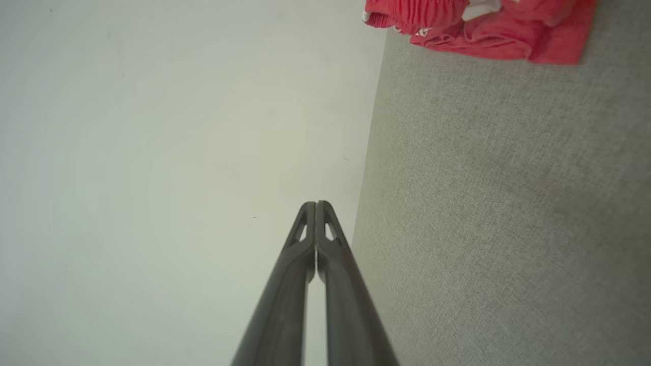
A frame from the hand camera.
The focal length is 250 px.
[INFO] range delta the spot at <198, 204> minus the garment located at <477, 26>: 52.2 centimetres
[INFO] the spot at <396, 339> depth value: 30.3 centimetres
[INFO] the spot at <510, 216> behind the spot at <567, 52> (depth): 5.3 centimetres
[INFO] viewer distance to the spot at <230, 207>: 68.1 centimetres
